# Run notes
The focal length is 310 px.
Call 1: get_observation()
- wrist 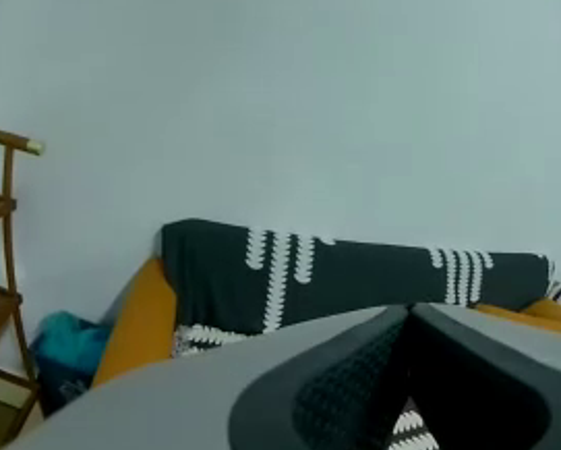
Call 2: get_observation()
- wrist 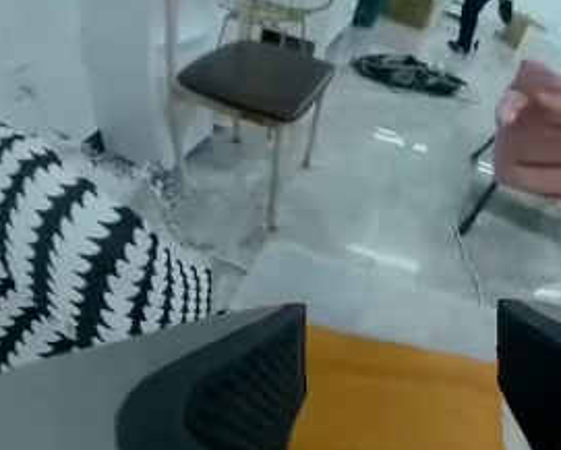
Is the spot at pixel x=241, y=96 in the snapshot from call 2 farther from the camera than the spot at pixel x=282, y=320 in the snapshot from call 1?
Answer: No
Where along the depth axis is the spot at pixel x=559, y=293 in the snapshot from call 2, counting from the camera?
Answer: About 910 mm
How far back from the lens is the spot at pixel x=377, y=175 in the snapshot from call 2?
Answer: About 1300 mm
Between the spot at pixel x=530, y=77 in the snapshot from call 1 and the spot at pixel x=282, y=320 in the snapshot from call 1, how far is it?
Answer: About 1272 mm
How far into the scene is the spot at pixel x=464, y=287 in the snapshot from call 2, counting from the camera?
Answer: About 945 mm
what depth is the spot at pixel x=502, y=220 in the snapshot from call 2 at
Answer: About 1156 mm
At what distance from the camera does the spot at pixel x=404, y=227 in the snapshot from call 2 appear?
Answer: About 1114 mm
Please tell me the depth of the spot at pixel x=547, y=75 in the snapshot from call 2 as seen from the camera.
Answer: About 901 mm
